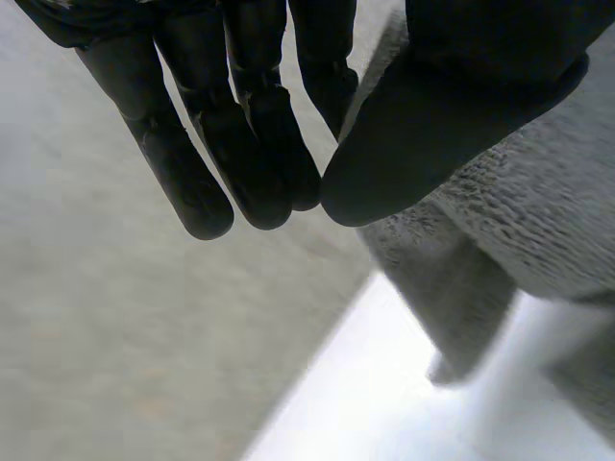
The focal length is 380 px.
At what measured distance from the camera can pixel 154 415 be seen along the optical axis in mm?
514

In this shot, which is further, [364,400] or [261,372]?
[261,372]

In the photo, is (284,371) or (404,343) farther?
(284,371)

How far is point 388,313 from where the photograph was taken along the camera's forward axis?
1.709ft

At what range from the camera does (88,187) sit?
0.53m

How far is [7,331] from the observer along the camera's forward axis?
0.47 meters

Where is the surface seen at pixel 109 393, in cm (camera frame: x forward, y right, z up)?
(50.0, -26.6, -21.4)

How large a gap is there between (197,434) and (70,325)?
0.754 feet

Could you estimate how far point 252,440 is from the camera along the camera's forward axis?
0.55 meters

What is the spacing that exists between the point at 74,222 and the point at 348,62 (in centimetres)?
54.6

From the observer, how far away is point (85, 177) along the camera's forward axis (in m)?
0.53

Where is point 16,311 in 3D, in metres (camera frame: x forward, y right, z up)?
(0.480, -0.375, -0.100)

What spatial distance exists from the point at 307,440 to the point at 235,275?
25.3 cm

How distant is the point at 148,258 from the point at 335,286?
0.30 metres

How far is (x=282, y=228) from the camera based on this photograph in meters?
0.62

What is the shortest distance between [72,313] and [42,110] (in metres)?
0.29

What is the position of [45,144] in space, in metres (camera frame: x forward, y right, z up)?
(0.522, -0.367, 0.125)

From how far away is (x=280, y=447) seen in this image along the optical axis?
48.8 cm

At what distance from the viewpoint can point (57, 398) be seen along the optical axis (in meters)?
0.48

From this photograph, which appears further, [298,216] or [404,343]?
[298,216]

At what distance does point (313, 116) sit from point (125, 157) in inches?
12.59
